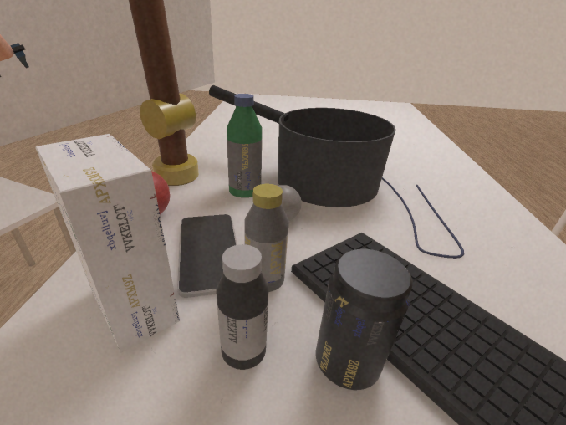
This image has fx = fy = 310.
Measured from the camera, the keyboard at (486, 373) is 28.0 cm away.
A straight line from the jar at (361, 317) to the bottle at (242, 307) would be 8.8 cm long.
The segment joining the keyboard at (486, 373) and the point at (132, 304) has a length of 31.6 cm.
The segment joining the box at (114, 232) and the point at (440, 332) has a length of 31.3 cm.
